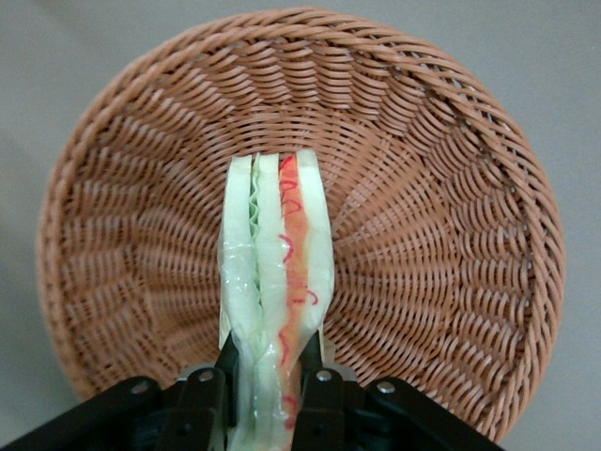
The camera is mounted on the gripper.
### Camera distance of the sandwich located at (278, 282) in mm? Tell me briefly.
About 153 millimeters from the camera.

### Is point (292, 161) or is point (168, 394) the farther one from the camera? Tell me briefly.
Point (292, 161), by depth.

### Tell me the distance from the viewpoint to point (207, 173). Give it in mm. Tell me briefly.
Point (207, 173) sits about 238 millimeters away.

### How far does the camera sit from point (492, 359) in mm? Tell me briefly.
Looks like 211 millimeters.

